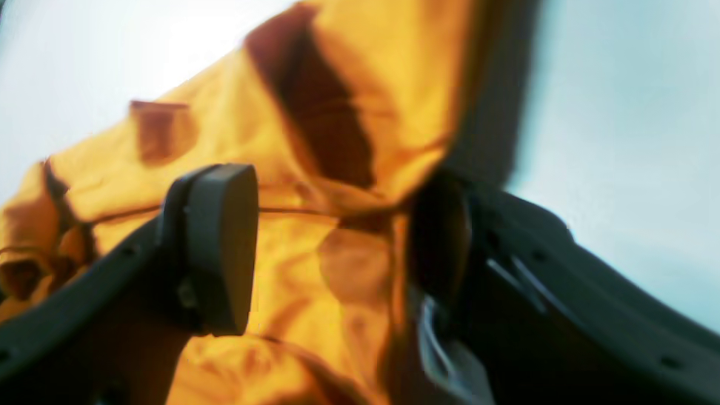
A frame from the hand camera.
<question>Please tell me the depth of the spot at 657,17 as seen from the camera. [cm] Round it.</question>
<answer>Approximately 8 centimetres.</answer>
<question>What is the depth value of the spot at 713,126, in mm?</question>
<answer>73 millimetres or so.</answer>
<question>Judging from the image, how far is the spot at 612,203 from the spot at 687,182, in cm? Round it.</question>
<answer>That's roughly 1 centimetre.</answer>
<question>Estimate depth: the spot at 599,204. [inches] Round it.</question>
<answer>The spot at 599,204 sits about 3 inches away.</answer>
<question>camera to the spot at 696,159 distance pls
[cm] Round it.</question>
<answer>Somewhere near 7 centimetres.</answer>
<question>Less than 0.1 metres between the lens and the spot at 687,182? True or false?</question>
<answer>true</answer>
